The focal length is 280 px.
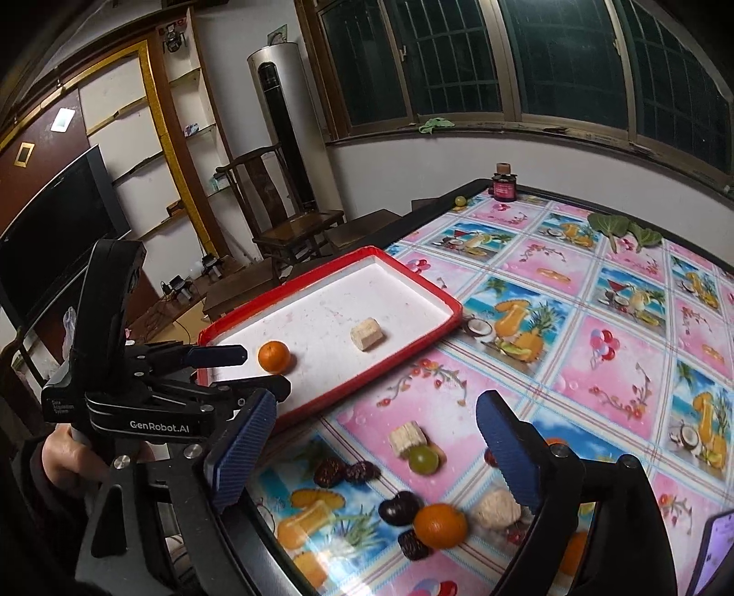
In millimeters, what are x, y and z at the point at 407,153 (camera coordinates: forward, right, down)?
(1512, 197, -990)

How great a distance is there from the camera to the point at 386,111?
1524 mm

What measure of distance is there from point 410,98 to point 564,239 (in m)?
1.51

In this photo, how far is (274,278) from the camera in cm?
118.8

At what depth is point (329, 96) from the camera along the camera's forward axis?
1.58 metres

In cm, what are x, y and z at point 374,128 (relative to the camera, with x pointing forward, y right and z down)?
(164.9, -0.5, -129.8)

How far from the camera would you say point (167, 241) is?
1545 mm

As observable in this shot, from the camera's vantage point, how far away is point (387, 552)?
0.503ft

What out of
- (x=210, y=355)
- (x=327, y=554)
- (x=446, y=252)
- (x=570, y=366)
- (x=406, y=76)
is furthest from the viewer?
(x=406, y=76)

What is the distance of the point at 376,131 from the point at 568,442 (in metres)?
2.01

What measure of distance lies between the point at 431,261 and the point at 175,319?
1.62 meters

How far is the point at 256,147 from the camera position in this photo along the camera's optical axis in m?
1.60

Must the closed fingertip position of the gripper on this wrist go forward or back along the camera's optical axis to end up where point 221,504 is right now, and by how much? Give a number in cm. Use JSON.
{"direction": "back", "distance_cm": 7.2}

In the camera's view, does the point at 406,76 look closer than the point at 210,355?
No

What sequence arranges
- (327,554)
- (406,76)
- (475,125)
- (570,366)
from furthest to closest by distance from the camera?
(406,76) > (475,125) > (570,366) > (327,554)

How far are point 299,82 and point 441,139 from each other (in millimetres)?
1101

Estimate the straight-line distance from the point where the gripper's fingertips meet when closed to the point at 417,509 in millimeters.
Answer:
110

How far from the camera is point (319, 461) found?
0.22m

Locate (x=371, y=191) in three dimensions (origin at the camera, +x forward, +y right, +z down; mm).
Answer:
(1910, -25, -897)

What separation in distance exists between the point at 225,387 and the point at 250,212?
1684 millimetres

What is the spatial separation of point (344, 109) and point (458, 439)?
221.8 cm

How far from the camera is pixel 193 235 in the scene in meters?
1.67

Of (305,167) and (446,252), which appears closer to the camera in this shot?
(446,252)

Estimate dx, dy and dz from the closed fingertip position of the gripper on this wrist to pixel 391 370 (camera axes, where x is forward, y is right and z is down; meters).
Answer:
(0.160, 0.016, 0.021)

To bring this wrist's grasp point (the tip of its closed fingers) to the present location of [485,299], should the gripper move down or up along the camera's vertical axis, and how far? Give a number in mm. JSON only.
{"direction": "up", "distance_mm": 58}

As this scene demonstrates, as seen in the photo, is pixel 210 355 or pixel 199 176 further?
pixel 199 176

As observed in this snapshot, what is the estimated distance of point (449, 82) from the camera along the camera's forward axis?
119.1 cm
